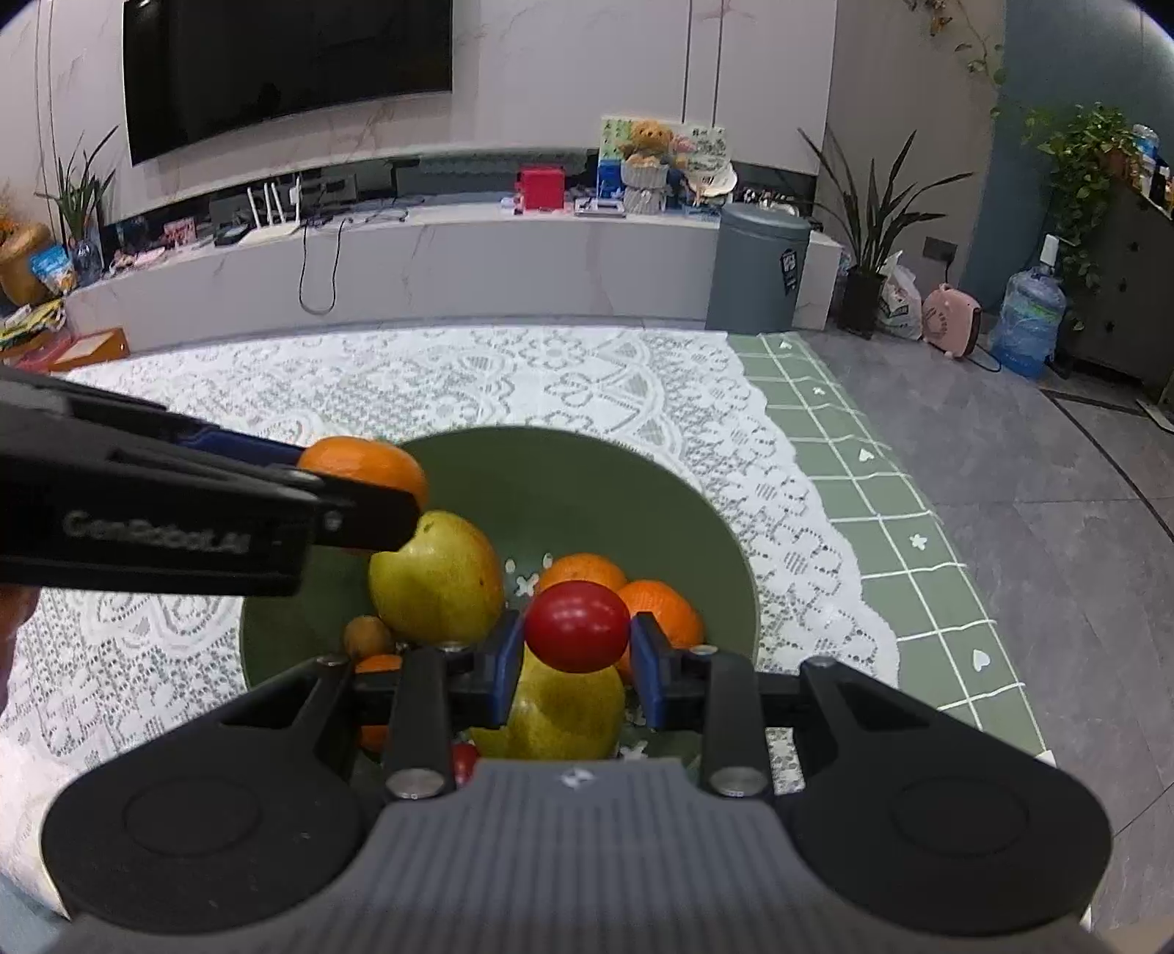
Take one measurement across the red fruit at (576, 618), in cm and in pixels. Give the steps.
True size ≈ 2.5 cm
Opposite edges: (576, 580), (576, 673)
Apparent size = 673 - 580 = 93 px
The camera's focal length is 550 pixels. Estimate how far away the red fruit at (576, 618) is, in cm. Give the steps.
Depth = focal length * true size / apparent size = 550 * 2.5 / 93 = 14.8 cm
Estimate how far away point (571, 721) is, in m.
0.182
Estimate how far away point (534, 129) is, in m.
1.444
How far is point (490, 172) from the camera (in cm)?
156.6
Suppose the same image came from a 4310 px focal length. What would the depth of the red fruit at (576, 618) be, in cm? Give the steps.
Depth = focal length * true size / apparent size = 4310 * 2.5 / 93 = 115.9 cm
